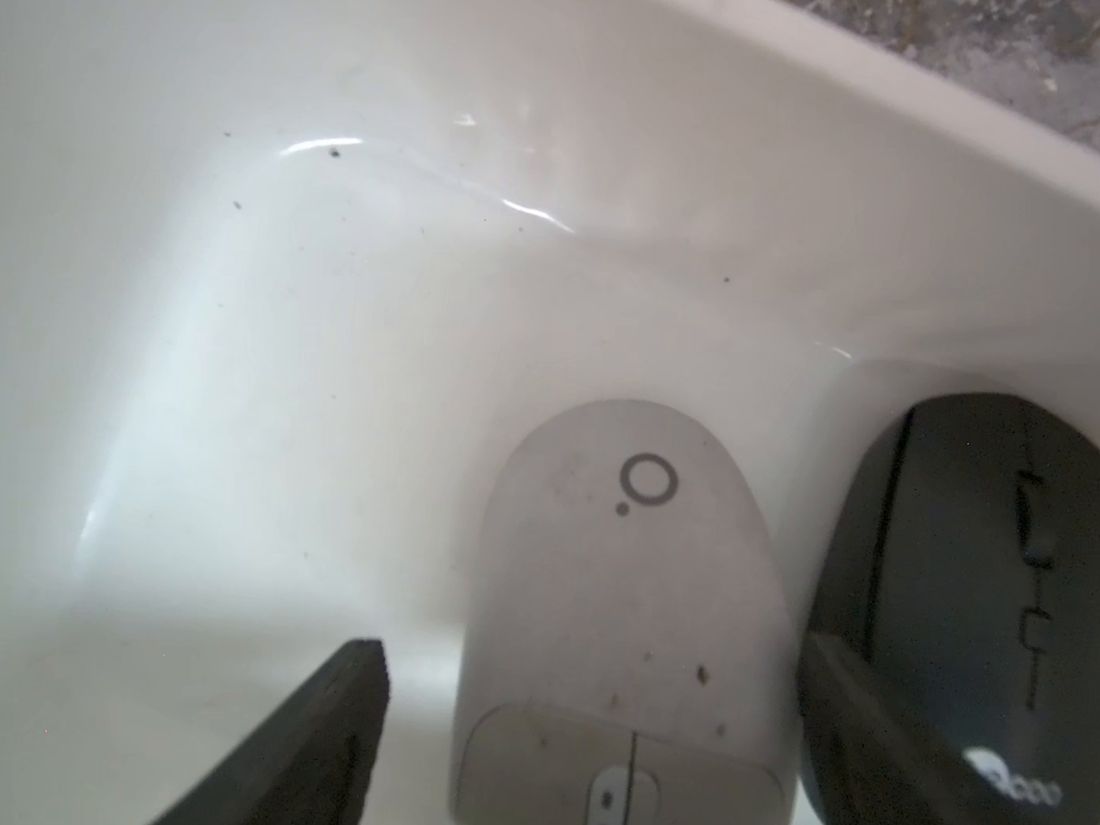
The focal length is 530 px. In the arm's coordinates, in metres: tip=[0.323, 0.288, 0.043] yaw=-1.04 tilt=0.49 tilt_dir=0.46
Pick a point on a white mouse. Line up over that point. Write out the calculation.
White mouse: pixel (623, 728)
Going straight down, the gripper lands at: (599, 666)
Offset right in the image ≈ 0.003 m
Offset up in the image ≈ 0.001 m
Image right, in the arm's axes = (cos(yaw), sin(yaw)) = (cos(-1.04), sin(-1.04)) = (0.506, -0.862)
Image up, in the arm's axes = (-sin(yaw), cos(yaw)) = (0.862, 0.506)
Move = offset right × image right + offset up × image up = 0.003 × (0.506, -0.862) + 0.001 × (0.862, 0.506) = (0.002, -0.002) m
Target = tip + move = (0.323, 0.288) + (0.002, -0.002) = (0.325, 0.286) m
Length of the move = √(0.002² + (-0.002)²) = 0.003 m
Lined up before moving (within 0.02 m)? 0.003 < 0.02, so yes
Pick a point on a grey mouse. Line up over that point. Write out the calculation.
Grey mouse: pixel (971, 589)
Going straight down, the gripper lands at: (599, 666)
Offset right in the image ≈ 0.074 m
Offset up in the image ≈ 0.010 m
Image right, in the arm's axes = (cos(yaw), sin(yaw)) = (cos(-1.04), sin(-1.04)) = (0.506, -0.862)
Image up, in the arm's axes = (-sin(yaw), cos(yaw)) = (0.862, 0.506)
Move = offset right × image right + offset up × image up = 0.074 × (0.506, -0.862) + 0.010 × (0.862, 0.506) = (0.046, -0.059) m
Target = tip + move = (0.323, 0.288) + (0.046, -0.059) = (0.369, 0.229) m
Length of the move = √(0.046² + (-0.059)²) = 0.075 m
Lined up before moving (within 0.02 m)? 0.075 ≥ 0.02, so no
